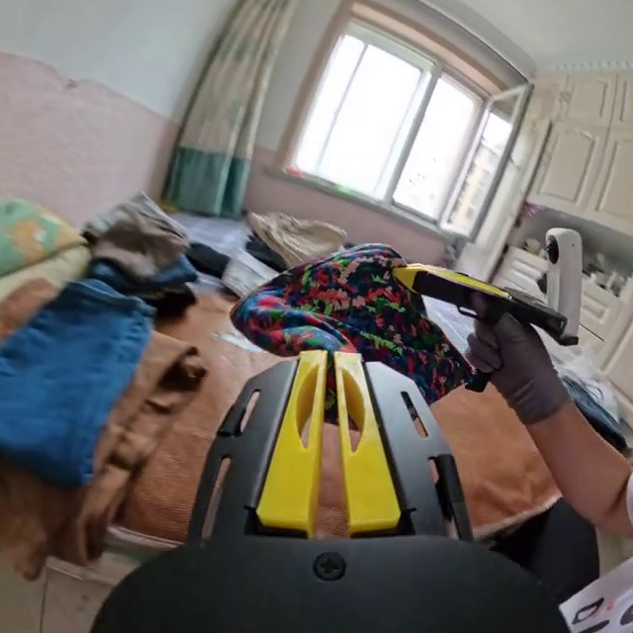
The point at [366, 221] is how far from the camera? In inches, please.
~135.4 in

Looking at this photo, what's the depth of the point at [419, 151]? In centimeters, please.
~338.8 cm

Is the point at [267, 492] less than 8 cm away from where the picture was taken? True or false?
true

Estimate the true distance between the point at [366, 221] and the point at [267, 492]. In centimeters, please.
~366.6 cm

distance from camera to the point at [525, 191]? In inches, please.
~99.9 in

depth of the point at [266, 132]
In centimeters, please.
~282.5 cm

